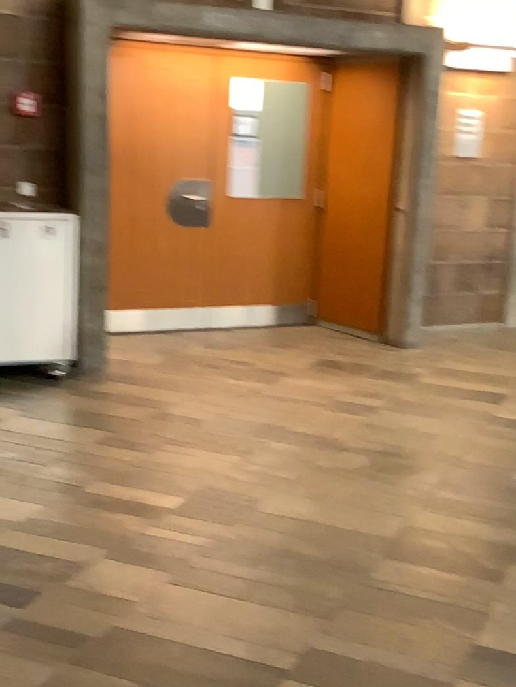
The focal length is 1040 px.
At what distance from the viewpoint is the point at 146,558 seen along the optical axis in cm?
377

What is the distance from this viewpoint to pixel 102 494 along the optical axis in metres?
4.40

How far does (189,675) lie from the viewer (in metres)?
2.97

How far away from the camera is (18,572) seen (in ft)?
11.8

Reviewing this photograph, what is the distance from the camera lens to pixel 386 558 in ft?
12.7

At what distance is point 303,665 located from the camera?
3055mm
